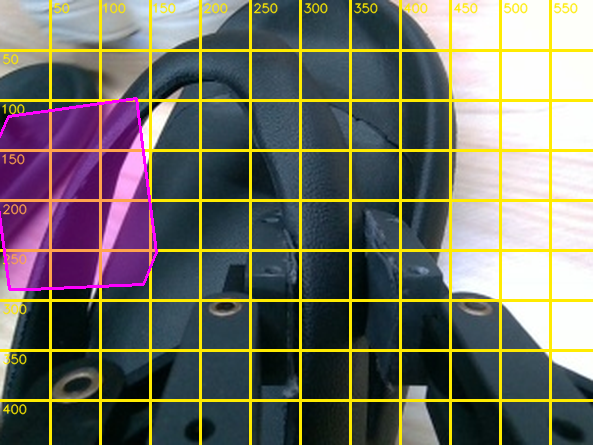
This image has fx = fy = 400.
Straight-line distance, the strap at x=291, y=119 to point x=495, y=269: 0.116 meters.
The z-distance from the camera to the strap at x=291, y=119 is 0.091 meters.
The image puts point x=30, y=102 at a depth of 0.254 meters.
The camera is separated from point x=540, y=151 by 0.178 meters.
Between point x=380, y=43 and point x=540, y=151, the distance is 0.085 meters.
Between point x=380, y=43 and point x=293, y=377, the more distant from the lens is point x=380, y=43.
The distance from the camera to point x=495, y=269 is 0.162 meters.
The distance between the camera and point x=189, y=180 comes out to 0.179 meters.
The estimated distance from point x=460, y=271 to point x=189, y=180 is 0.122 meters.
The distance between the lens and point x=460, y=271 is 0.165 meters.
